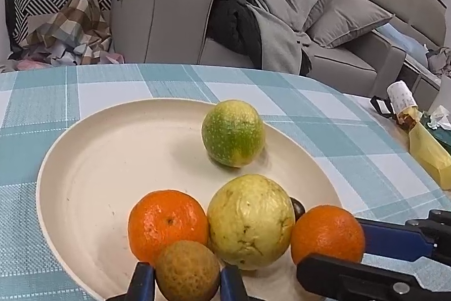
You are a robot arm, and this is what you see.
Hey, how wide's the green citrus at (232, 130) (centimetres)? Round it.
About 4 centimetres.
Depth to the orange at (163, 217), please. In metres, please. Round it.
About 0.14 metres.
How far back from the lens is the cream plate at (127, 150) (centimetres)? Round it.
About 22 centimetres.
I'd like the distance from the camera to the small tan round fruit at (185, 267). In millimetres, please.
About 116 millimetres.
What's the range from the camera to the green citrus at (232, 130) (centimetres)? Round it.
About 20 centimetres.
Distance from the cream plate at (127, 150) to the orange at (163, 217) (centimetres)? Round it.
About 10 centimetres.
